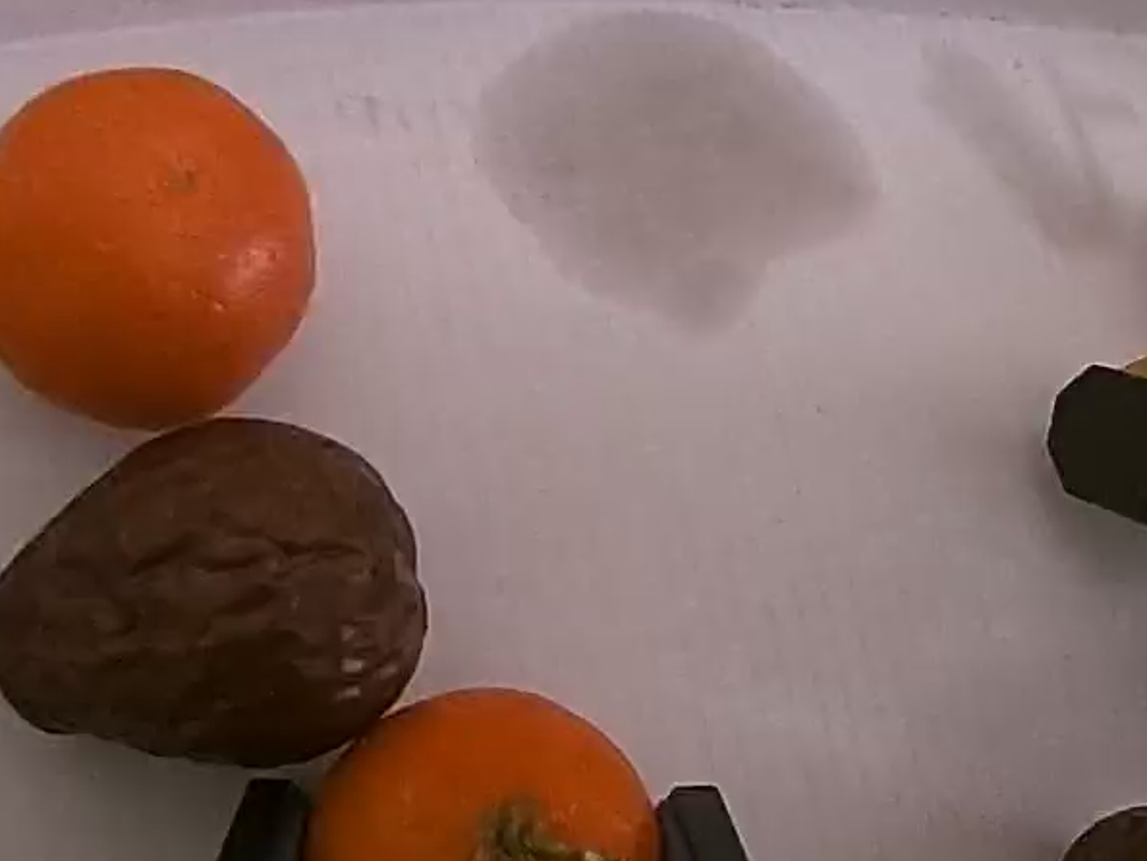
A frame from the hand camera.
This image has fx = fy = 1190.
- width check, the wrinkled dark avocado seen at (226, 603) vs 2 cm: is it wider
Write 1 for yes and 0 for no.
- 1
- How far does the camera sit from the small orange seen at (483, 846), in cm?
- 10.2 cm
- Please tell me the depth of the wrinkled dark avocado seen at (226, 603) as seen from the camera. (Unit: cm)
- 10.7 cm
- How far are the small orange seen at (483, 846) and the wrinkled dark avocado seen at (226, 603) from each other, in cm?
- 3.2 cm
